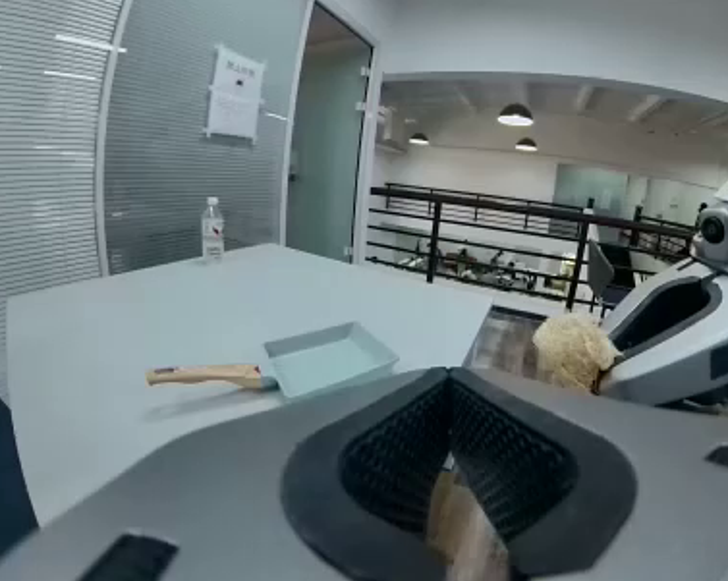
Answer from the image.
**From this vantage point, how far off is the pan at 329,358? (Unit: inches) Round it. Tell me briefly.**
The pan at 329,358 sits 20 inches from the camera.

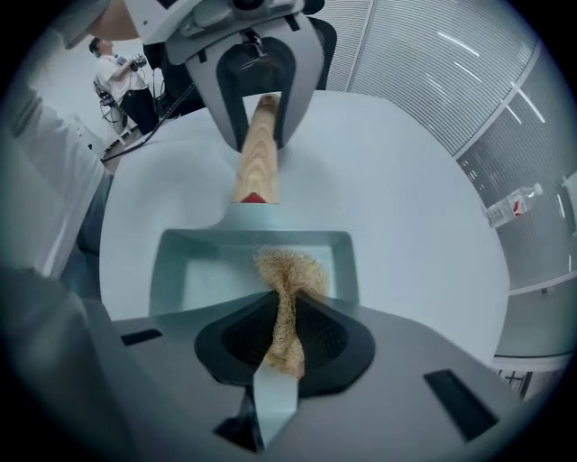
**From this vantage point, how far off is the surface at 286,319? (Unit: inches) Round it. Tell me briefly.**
The surface at 286,319 sits 4 inches from the camera.

